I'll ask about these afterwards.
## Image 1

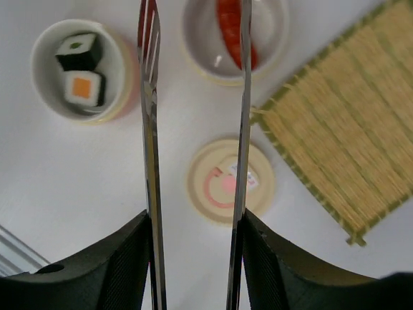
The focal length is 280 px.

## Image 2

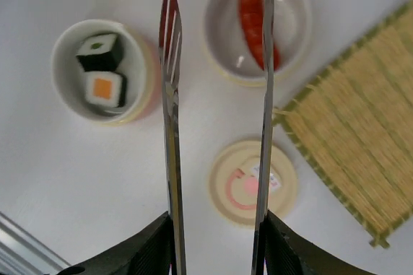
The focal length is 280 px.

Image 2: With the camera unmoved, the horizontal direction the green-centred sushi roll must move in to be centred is right.
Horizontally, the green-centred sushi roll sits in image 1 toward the left.
